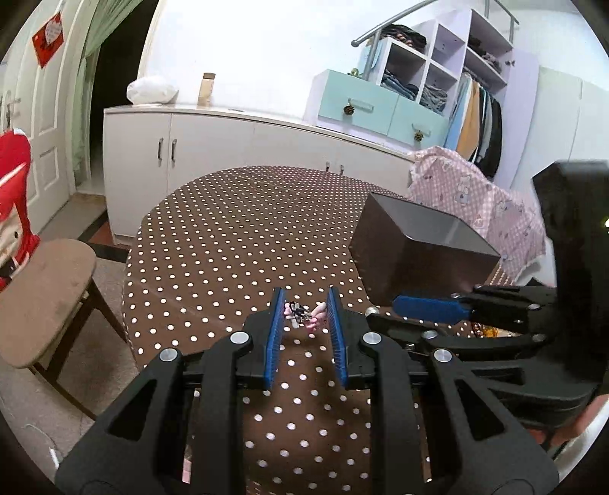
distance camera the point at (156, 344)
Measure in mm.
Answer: 106 millimeters
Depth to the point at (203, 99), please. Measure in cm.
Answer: 102.9 centimeters
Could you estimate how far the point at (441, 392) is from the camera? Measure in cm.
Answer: 4.8 centimeters
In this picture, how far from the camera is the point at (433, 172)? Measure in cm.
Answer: 100.2 centimeters
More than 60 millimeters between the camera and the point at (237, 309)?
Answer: yep
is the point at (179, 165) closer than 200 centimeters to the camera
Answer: yep
